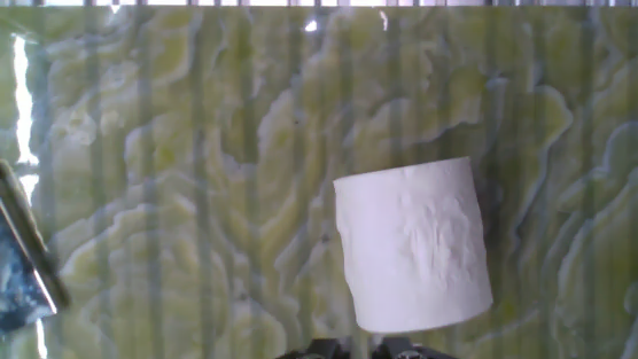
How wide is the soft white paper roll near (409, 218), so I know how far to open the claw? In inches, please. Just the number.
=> 3.8
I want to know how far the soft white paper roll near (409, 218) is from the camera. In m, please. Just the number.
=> 0.339
